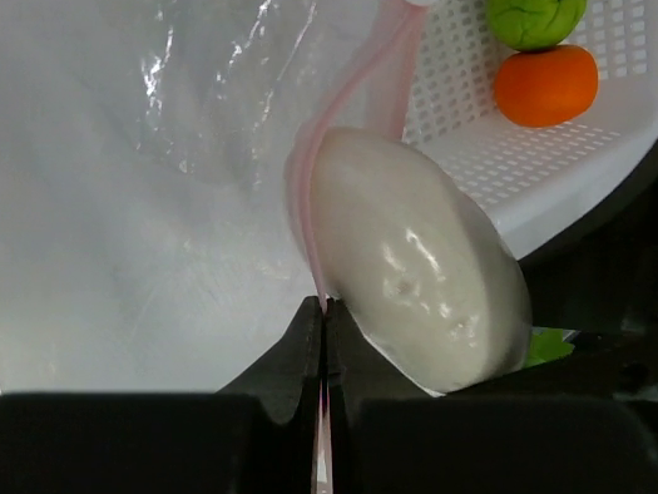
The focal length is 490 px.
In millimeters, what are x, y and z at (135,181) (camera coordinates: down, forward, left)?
(-41, 303, 119)

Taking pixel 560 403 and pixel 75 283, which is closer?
pixel 560 403

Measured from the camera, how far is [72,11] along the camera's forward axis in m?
0.270

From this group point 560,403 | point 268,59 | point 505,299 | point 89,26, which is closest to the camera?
point 560,403

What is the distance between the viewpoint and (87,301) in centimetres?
30.3

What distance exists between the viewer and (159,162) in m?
0.307

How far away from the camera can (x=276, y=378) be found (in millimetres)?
85

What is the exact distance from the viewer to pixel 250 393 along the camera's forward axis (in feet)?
0.255

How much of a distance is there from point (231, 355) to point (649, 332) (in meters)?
0.282

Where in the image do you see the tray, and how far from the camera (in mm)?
[483, 162], 376 mm

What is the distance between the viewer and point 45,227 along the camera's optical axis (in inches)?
11.22

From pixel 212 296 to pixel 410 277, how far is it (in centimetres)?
22.3

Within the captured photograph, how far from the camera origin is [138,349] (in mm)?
322

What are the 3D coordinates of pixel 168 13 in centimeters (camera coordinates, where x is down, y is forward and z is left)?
(-14.1, 29.2, 9.7)

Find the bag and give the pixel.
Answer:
(119, 167)

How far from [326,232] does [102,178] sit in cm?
20.0

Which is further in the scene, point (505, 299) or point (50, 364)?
point (50, 364)

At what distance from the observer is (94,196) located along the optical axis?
294 mm

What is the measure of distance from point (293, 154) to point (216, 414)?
323 millimetres
